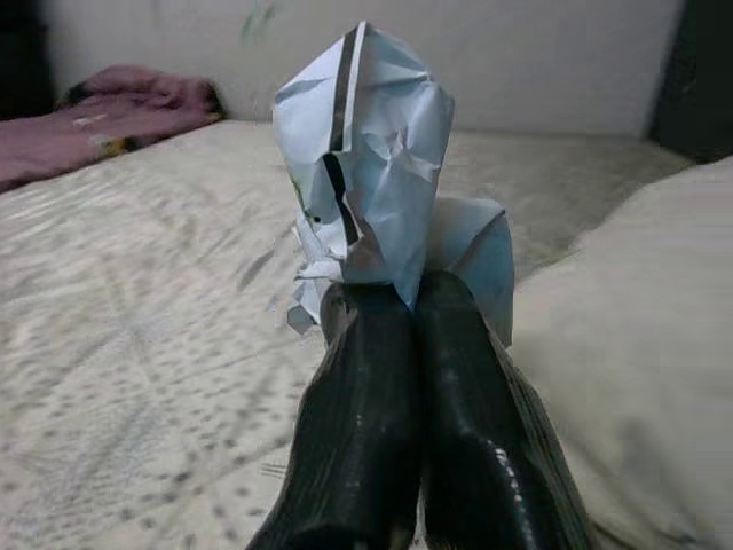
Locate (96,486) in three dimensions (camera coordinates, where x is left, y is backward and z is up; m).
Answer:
(0.160, -0.276, -0.126)

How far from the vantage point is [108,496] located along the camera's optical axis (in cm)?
27.0

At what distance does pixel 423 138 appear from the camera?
0.083 metres

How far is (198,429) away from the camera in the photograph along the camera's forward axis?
31.6cm

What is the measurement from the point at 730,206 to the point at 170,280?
502mm

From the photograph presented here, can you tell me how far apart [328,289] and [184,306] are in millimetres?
408

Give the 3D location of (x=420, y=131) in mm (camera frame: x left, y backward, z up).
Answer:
(-10, -83, 26)

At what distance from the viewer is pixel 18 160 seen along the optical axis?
0.876 metres

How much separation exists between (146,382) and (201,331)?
0.071m

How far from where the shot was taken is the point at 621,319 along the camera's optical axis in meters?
0.249

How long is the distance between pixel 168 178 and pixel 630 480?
85.3cm

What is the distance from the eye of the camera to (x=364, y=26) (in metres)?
0.085

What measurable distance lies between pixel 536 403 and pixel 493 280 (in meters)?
0.052

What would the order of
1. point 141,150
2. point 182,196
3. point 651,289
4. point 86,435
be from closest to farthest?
point 651,289 → point 86,435 → point 182,196 → point 141,150

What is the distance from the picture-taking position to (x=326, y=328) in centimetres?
8.8

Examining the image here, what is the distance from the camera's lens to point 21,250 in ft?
1.893

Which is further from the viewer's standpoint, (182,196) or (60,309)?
(182,196)

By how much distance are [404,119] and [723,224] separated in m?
0.298

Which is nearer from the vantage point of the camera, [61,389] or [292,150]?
[292,150]

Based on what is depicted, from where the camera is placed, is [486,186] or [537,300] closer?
[537,300]

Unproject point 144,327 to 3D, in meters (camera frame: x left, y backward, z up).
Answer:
(0.202, -0.425, -0.049)

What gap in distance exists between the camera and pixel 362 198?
0.260 feet

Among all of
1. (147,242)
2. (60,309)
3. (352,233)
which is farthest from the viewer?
(147,242)
